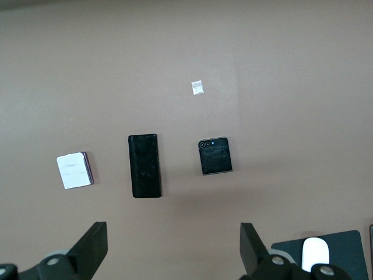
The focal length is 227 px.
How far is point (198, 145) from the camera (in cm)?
54.1
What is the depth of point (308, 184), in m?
0.527
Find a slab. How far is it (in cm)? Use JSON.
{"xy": [145, 166], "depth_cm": 55.4}
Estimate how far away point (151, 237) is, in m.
0.581
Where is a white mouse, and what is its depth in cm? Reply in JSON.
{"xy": [315, 251], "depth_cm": 52.6}
